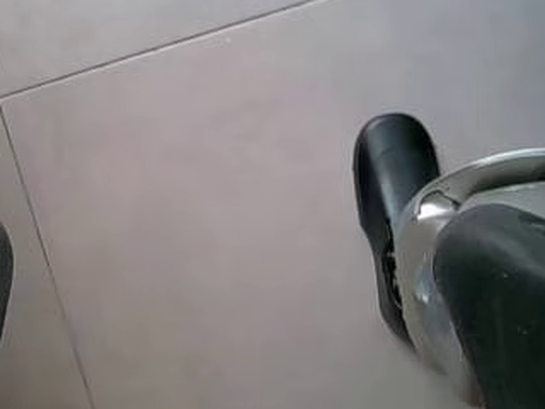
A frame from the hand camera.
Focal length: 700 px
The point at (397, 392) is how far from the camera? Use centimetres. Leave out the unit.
67.3
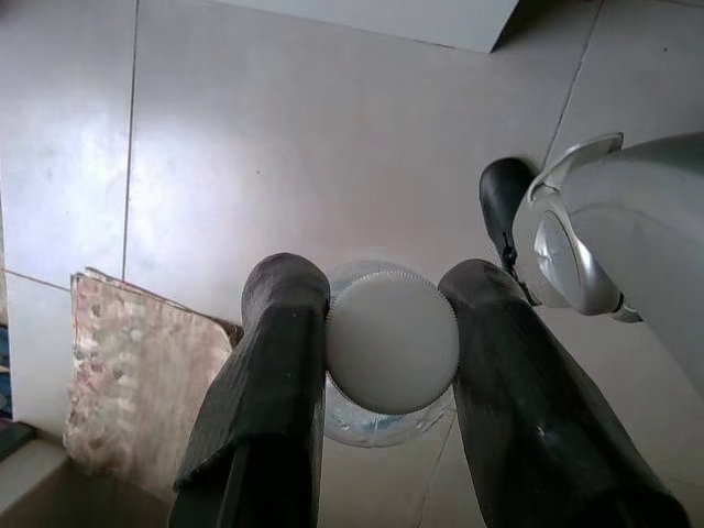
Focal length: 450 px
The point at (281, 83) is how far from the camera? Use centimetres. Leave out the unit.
59.1
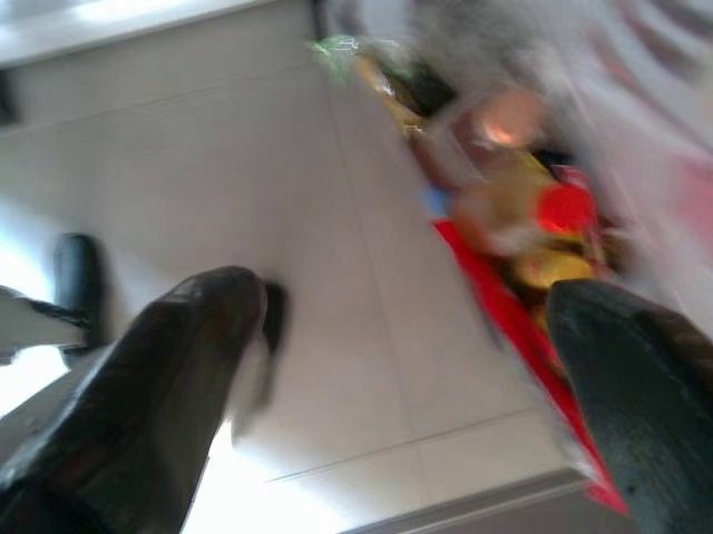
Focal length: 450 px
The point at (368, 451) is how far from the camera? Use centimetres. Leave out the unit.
69.3
